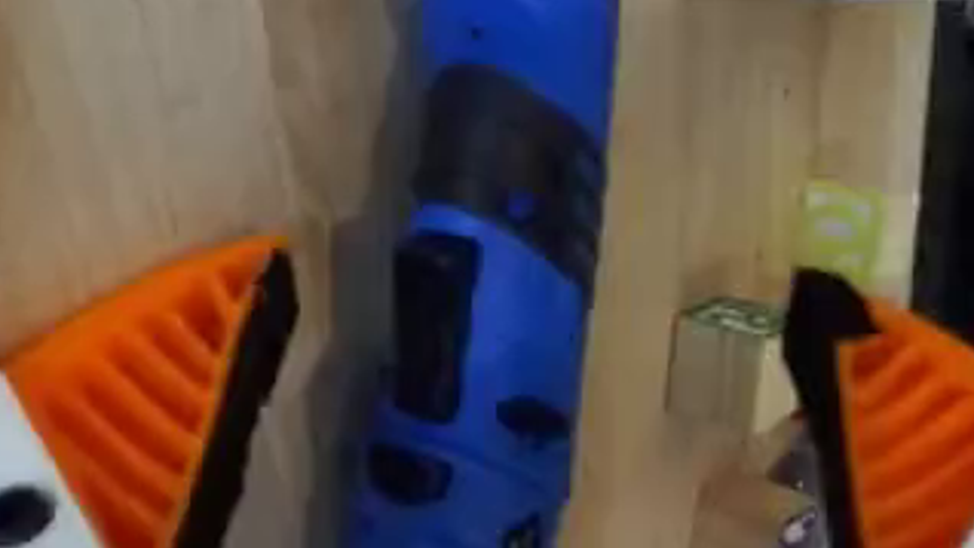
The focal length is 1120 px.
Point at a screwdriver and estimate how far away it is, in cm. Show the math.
Location: (482, 310)
Opposite edges: (392, 285), (587, 312)
Size in the image = √((587 − 392)² + (312 − 285)²) = 197 px
Actual size ≈ 3.9 cm
Depth = focal length × actual size / size in the image = 1120 × 3.9 / 197 = 22.2 cm
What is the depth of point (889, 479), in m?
0.168
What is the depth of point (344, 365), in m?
0.227
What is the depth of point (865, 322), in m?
0.189
